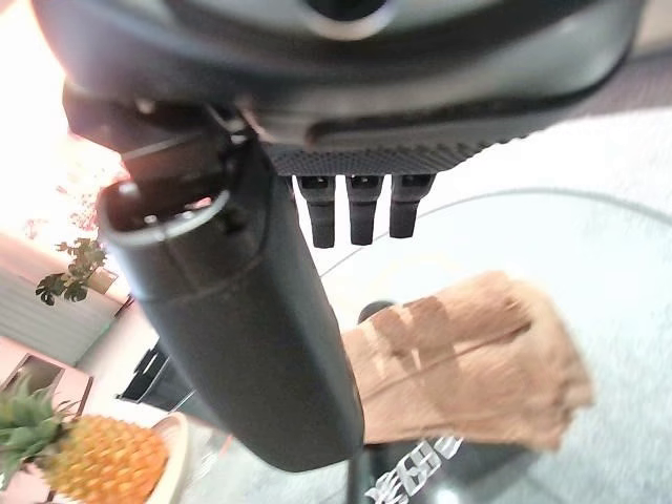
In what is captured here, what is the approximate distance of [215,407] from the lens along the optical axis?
0.233 feet

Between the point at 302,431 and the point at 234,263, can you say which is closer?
the point at 234,263

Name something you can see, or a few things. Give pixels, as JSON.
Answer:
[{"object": "cloth", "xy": [473, 363]}]

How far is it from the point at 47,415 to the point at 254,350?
441 millimetres

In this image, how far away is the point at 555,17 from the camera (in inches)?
1.69

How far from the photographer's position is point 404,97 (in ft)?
0.17

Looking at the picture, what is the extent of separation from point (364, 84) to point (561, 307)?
23.4cm

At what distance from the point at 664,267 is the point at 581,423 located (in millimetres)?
108

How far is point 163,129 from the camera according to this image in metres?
0.05

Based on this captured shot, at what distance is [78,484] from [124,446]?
0.05 m

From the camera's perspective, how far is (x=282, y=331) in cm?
6.4

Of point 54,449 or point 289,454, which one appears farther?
point 54,449

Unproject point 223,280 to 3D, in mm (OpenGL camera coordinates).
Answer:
(-19, -3, -55)

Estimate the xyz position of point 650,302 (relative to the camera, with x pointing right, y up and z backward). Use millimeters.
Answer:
(185, -24, -182)

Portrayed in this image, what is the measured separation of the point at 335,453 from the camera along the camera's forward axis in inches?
3.39

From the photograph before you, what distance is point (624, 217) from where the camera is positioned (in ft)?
0.75

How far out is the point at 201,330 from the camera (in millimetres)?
59

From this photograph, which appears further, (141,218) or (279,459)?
(279,459)
